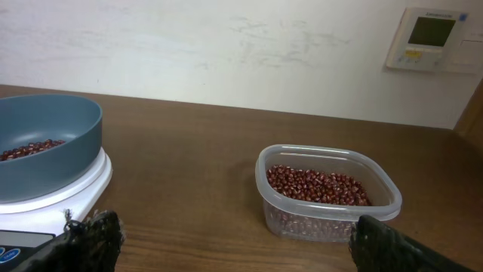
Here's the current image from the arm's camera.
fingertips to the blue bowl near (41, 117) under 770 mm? yes
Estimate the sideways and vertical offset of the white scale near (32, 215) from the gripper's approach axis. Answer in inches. left: 8.7, down: 4.5
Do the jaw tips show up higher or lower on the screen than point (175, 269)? higher
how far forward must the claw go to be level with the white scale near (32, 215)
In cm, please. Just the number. 12.6
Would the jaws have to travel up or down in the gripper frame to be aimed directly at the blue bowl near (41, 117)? down
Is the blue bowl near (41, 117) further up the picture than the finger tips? yes
